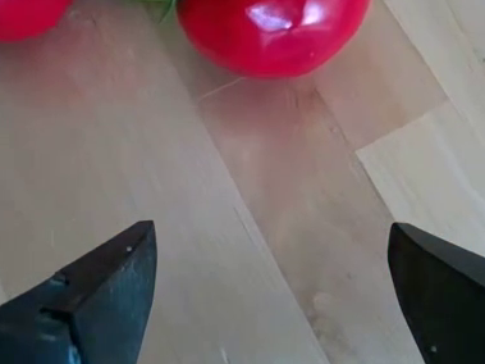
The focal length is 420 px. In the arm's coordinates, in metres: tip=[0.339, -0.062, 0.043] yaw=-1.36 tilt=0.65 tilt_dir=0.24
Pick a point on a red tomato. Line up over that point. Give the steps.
Red tomato: pixel (271, 8)
Spot straight below the gripper: (270, 261)
Gap right in the picture ≈ -0.001 m
Gap up in the picture ≈ 0.073 m
Picture right, in the arm's axes = (cos(yaw), sin(yaw)) = (cos(-1.36), sin(-1.36)) = (0.209, -0.978)
Picture up, in the arm's axes = (-sin(yaw), cos(yaw)) = (0.978, 0.209)
Move = gap right × picture right + gap up × picture up = -0.001 × (0.209, -0.978) + 0.073 × (0.978, 0.209) = (0.071, 0.016) m
Target = tip + move = (0.339, -0.062) + (0.071, 0.016) = (0.410, -0.046) m
Distance to move = √(0.071² + 0.016²) = 0.073 m
Lined up before moving (within 0.02 m)? 0.073 ≥ 0.02, so no
